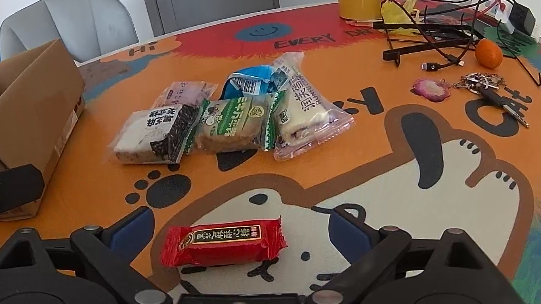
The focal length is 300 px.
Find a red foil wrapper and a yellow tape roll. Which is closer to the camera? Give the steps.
Red foil wrapper: pixel (250, 241), depth ≈ 15.1 cm
Yellow tape roll: pixel (357, 4), depth ≈ 44.7 cm
Depths: 15.1 < 44.7
Closer to the camera: red foil wrapper
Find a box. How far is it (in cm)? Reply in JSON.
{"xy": [16, 115], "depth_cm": 20.4}
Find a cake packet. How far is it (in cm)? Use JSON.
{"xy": [306, 118], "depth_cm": 21.5}
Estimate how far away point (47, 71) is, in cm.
25.8
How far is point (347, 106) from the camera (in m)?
0.273
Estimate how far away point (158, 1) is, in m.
1.712
